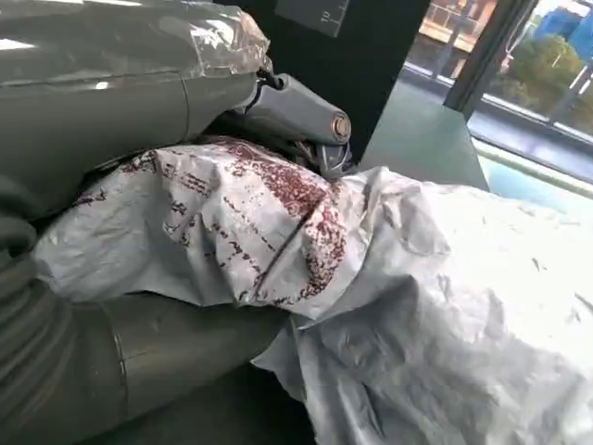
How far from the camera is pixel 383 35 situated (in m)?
0.241

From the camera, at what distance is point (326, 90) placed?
270 mm

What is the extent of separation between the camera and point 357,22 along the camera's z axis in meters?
0.242

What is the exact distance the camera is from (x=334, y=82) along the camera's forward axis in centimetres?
26.6

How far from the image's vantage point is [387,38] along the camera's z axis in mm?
240

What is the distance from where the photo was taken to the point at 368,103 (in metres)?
0.264

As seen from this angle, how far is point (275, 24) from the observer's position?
0.854ft

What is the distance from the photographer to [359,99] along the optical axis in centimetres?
26.6
